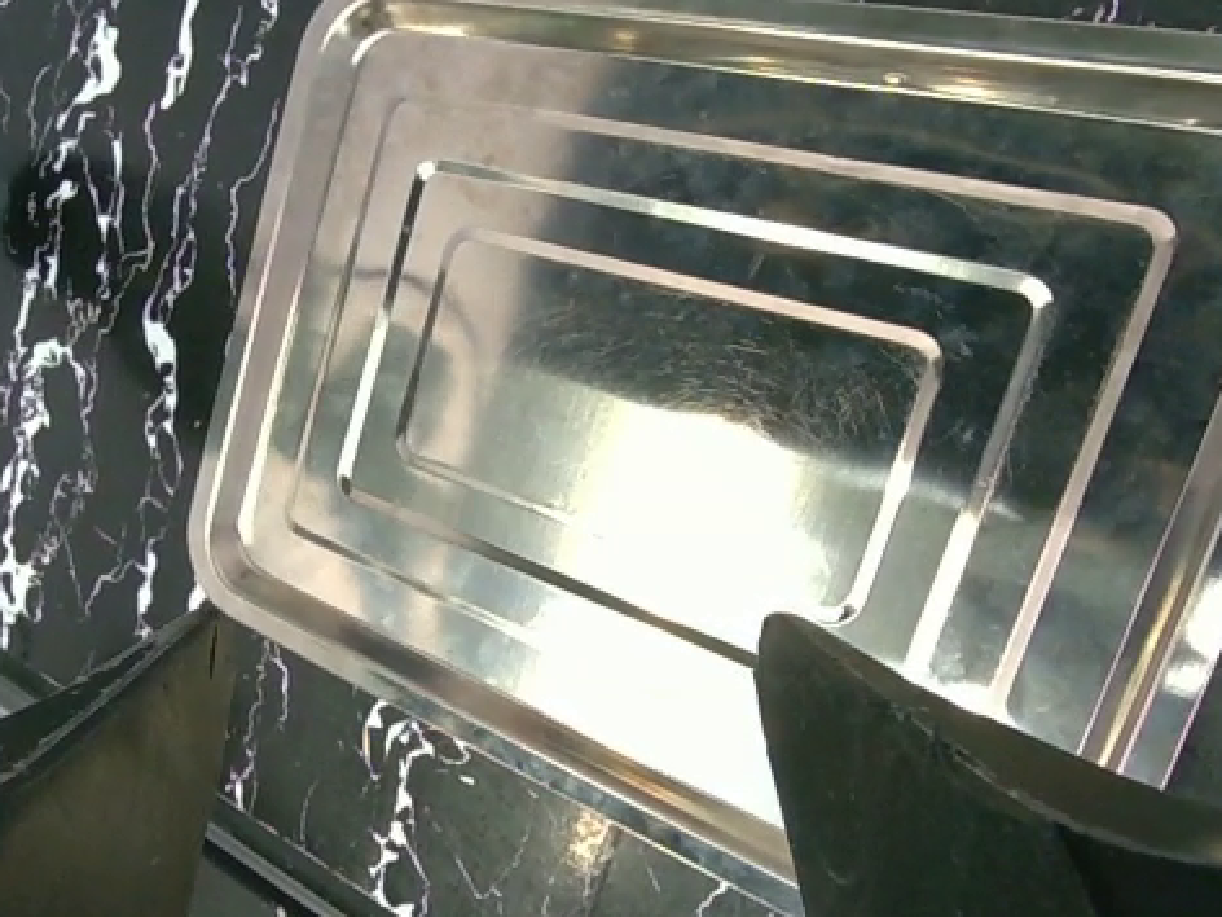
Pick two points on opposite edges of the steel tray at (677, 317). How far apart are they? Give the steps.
Real span: about 25.7 cm
Edges: (723, 848), (795, 4)
Span in the image = sqrt((795 - 723)^2 + (848 - 4)^2) = 847 px
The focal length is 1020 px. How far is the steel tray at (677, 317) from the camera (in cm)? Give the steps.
Distance from the camera = focal length * real span / span in the image = 1020 * 25.7 / 847 = 30.9 cm
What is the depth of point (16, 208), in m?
0.503
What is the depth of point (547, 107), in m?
0.351
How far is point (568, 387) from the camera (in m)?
0.347
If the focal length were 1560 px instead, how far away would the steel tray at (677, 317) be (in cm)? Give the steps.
Distance from the camera = focal length * real span / span in the image = 1560 * 25.7 / 847 = 47.3 cm
